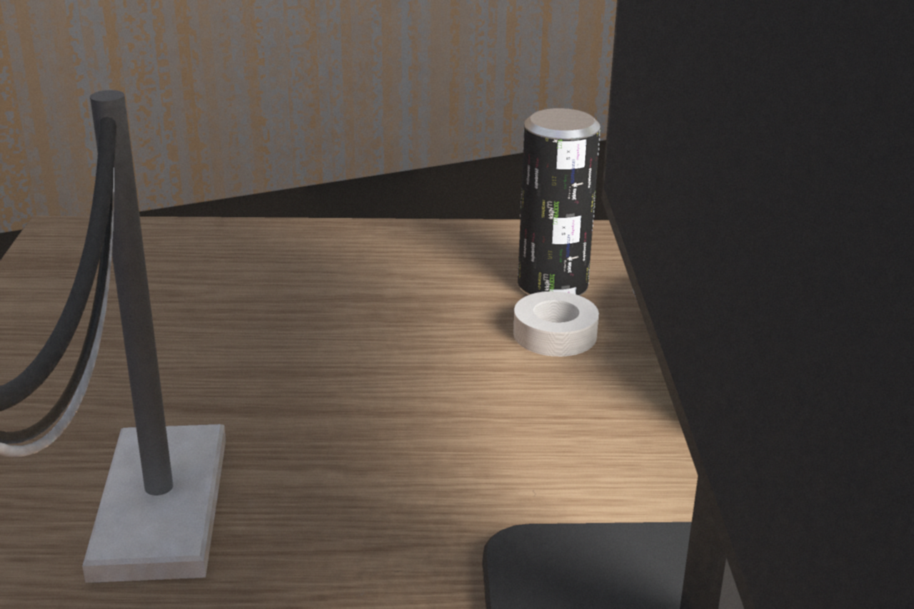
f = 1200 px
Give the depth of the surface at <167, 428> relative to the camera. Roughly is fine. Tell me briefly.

Depth: 712 mm.

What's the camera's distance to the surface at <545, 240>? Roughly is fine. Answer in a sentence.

It's roughly 859 mm from the lens.

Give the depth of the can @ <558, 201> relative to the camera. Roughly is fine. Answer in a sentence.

The depth is 843 mm.

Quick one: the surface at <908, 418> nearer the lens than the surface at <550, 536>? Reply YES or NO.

YES

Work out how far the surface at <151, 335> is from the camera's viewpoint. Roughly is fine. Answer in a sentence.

Its depth is about 613 mm.

